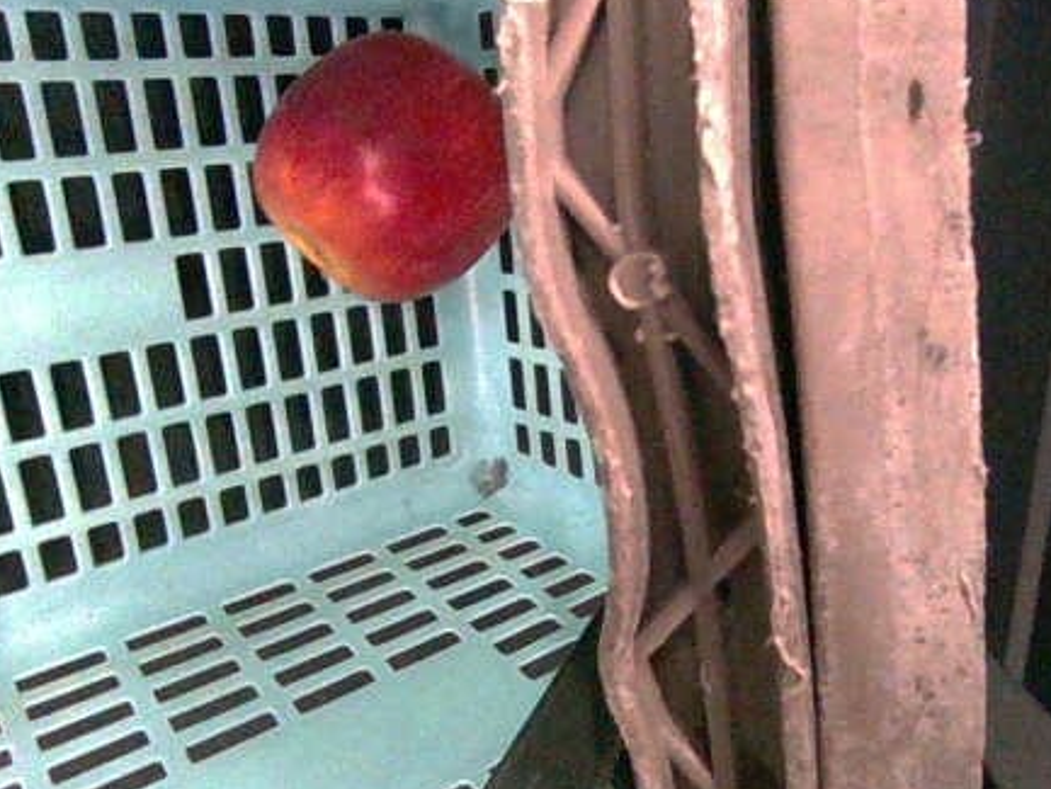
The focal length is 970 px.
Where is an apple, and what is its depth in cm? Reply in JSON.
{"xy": [377, 176], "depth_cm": 26.1}
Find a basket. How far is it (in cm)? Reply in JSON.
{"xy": [253, 559], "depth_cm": 33.6}
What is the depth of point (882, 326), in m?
0.07
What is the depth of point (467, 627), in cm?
31.1
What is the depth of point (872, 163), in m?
0.07
